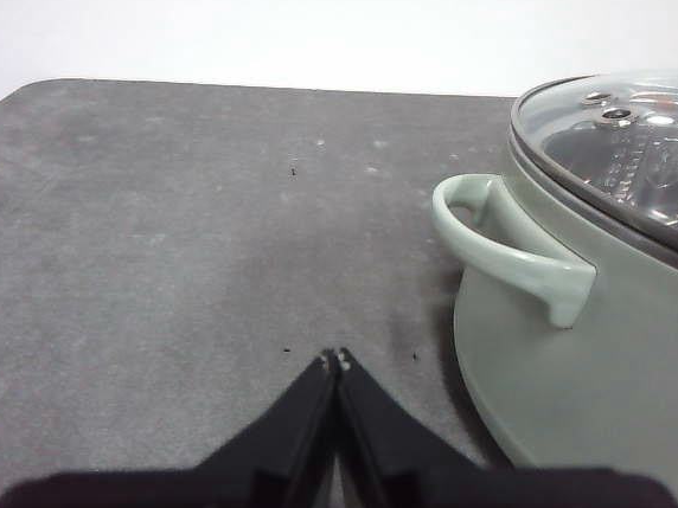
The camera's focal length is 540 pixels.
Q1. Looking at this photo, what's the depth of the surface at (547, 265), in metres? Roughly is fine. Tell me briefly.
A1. From the lens, the surface at (547, 265) is about 0.17 m away.

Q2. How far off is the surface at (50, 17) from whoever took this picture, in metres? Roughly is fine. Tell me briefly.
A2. Looking through the camera, the surface at (50, 17) is about 0.68 m away.

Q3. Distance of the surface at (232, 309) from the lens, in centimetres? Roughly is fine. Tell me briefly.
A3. The surface at (232, 309) has a depth from the camera of 34 cm.

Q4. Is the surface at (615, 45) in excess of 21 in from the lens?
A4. Yes

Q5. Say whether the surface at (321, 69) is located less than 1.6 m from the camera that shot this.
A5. Yes

